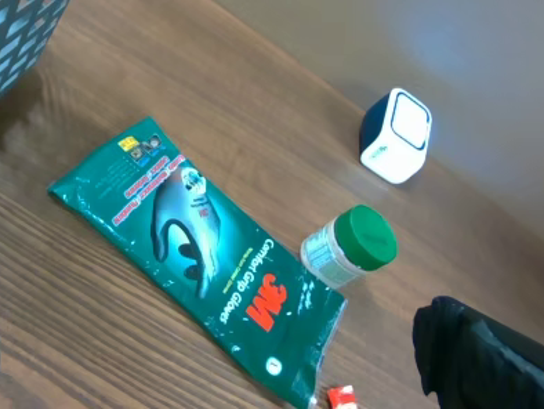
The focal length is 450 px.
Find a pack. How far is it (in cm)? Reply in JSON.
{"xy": [264, 307], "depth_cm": 42.1}
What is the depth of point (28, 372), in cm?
30.3
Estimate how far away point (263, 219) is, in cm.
50.8
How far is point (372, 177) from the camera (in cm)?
68.4
